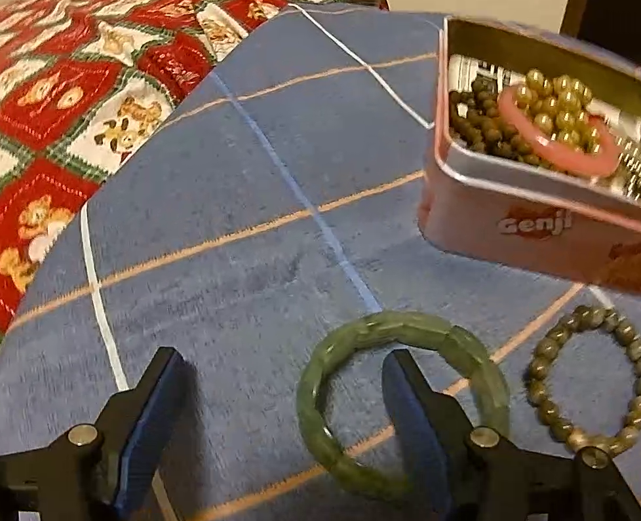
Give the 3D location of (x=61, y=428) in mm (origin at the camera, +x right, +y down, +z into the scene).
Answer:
(-81, 55, 102)

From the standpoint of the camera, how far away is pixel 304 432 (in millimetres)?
112

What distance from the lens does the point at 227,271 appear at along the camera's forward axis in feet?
0.47

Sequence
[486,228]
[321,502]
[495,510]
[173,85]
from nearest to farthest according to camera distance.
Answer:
[495,510]
[321,502]
[486,228]
[173,85]

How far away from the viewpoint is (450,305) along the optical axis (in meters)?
0.14

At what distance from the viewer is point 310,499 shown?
102 mm

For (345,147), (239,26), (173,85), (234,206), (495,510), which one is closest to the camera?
(495,510)

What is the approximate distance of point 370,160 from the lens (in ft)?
0.61

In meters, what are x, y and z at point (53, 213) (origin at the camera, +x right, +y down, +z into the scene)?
(-0.140, -0.024, 0.178)

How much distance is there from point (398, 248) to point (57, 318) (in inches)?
5.26

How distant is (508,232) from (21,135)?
28.6cm

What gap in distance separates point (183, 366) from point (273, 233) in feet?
0.21

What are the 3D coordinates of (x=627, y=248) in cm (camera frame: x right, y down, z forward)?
(12.4, -0.4, 12.7)

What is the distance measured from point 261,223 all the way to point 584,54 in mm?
232

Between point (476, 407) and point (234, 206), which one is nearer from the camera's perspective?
point (476, 407)

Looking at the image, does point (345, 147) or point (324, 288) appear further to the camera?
point (345, 147)

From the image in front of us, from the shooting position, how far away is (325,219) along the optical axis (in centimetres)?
16.3

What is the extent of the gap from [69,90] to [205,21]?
127 millimetres

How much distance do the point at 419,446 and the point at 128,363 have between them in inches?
3.63

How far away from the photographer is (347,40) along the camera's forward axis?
25.3 centimetres

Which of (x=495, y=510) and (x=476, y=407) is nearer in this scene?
(x=495, y=510)

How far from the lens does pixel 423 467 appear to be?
3.20 inches

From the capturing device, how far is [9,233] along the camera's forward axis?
0.17 m
